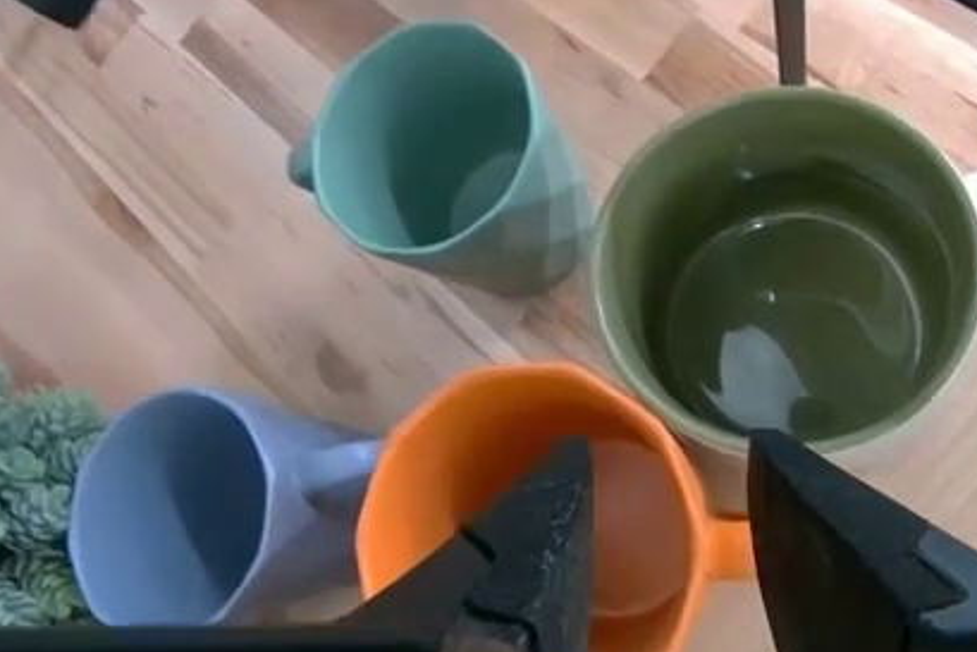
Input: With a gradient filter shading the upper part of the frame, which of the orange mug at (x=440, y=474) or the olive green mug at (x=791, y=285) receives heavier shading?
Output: the olive green mug
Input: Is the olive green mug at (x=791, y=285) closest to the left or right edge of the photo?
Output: right
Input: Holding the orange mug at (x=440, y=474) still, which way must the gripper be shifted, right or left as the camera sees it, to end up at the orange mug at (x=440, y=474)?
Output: left
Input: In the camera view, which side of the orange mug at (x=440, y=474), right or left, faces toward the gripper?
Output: right
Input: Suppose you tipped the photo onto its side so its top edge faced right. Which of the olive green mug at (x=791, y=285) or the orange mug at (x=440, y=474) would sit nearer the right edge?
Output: the olive green mug
